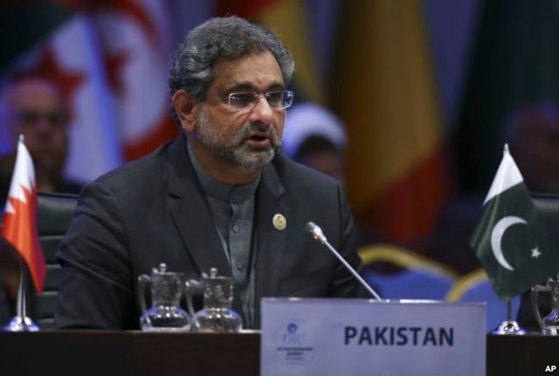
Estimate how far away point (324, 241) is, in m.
6.266
